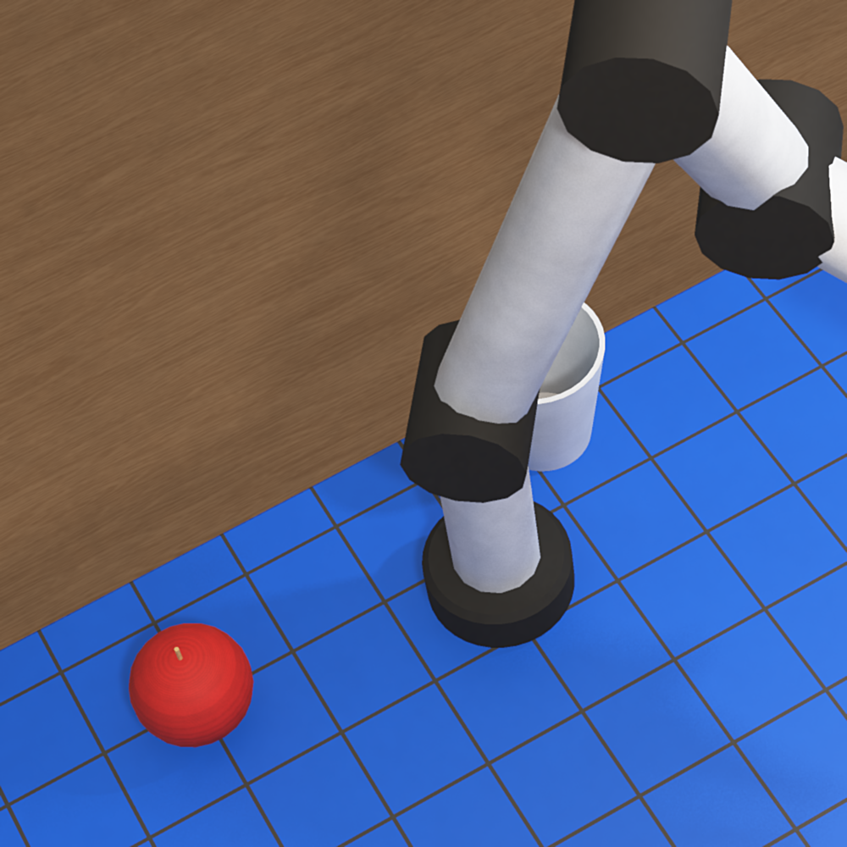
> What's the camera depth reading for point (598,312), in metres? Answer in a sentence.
Along the camera's viewing axis, point (598,312) is 2.39 m out.
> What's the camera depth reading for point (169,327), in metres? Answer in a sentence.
Along the camera's viewing axis, point (169,327) is 2.43 m out.
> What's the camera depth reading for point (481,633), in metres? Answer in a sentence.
Along the camera's viewing axis, point (481,633) is 1.31 m out.
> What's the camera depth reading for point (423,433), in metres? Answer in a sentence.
Along the camera's viewing axis, point (423,433) is 1.17 m out.
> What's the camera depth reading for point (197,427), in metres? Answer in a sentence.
Along the camera's viewing axis, point (197,427) is 2.36 m out.
